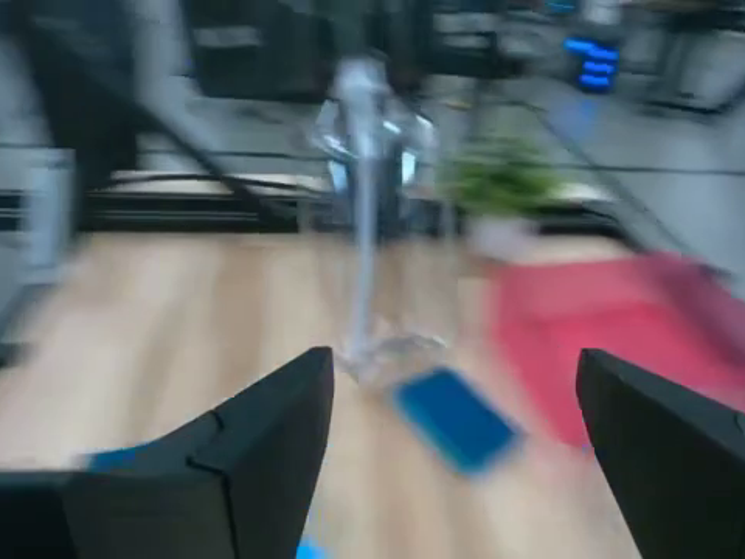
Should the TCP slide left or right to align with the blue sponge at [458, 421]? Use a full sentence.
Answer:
With respect to the fingers, the blue sponge at [458, 421] is located on the right.
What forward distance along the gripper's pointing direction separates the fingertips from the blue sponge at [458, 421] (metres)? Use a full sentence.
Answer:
In the pointing direction, the distance still to close between the jaws and the blue sponge at [458, 421] is 0.275 m.
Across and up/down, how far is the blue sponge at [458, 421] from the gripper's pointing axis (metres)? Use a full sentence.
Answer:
In the tool frame, pointing the fingers straight at the blue sponge at [458, 421] calls for a shift of 0.033 m to the right and 0.213 m down.
